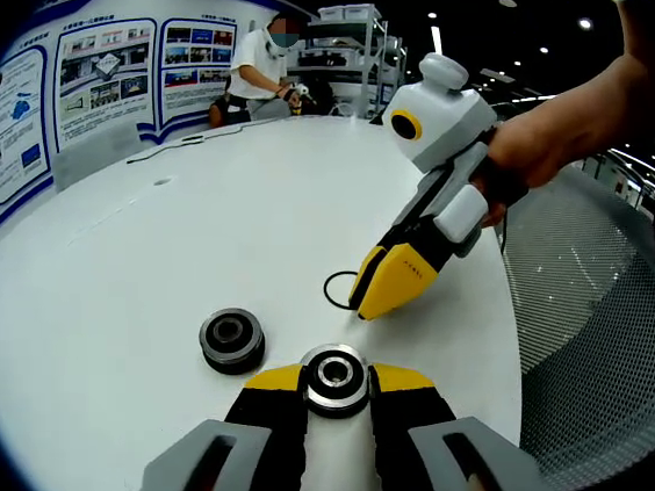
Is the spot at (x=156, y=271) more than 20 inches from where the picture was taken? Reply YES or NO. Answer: NO.
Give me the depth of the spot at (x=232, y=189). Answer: Around 14.6 inches.
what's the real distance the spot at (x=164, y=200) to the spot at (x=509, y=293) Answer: Around 19.5 inches.
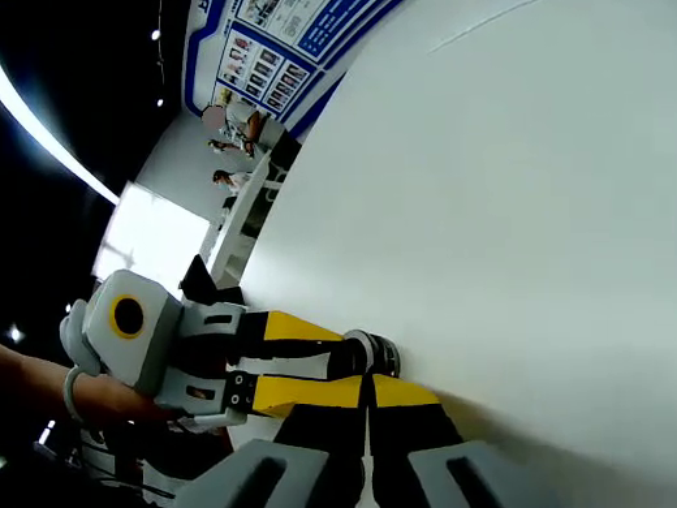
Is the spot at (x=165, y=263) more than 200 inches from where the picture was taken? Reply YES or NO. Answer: NO.
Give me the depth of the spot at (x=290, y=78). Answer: Around 99.6 inches.
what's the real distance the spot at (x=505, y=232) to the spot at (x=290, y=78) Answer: Around 123.1 inches.
